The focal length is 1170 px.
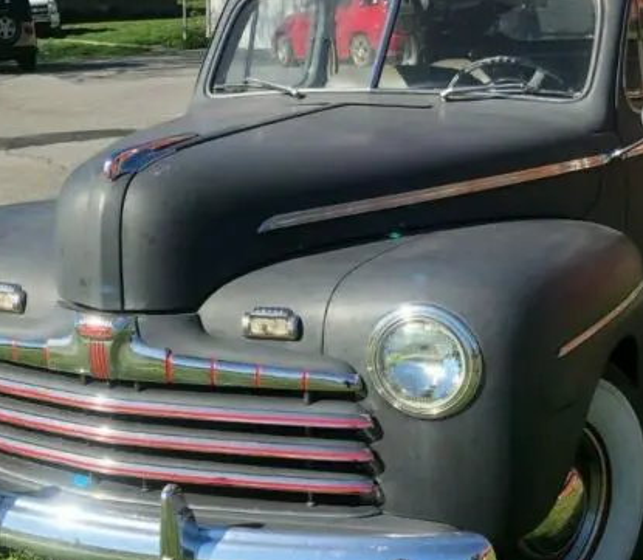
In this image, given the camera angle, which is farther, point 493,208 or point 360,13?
point 360,13

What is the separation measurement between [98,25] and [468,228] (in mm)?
34530

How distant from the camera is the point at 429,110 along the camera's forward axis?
358 centimetres

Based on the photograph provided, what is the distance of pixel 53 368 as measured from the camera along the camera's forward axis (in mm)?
2798

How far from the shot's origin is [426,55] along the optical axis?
374 cm

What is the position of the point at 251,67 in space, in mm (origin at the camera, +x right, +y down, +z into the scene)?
(-254, -772, 4249)

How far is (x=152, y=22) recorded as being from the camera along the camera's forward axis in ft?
116

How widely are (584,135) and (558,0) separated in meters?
0.54

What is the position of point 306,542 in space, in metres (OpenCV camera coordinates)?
(-0.03, 0.55, 2.45)

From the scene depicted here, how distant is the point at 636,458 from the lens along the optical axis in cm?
308

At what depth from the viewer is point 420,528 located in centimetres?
251

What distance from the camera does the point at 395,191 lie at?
121 inches

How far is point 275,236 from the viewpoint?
113 inches

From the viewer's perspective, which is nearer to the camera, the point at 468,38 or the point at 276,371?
the point at 276,371

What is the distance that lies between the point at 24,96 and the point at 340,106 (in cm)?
1620

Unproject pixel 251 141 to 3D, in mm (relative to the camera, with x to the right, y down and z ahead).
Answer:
(-189, -374, 3165)

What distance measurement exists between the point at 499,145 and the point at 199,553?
4.83ft

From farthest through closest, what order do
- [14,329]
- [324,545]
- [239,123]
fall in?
[239,123] > [14,329] > [324,545]

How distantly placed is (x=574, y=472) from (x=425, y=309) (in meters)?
0.75

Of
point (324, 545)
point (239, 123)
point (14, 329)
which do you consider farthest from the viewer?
point (239, 123)

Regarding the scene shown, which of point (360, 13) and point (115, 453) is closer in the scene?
point (115, 453)

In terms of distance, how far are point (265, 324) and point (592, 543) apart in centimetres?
110

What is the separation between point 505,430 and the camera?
2.48m
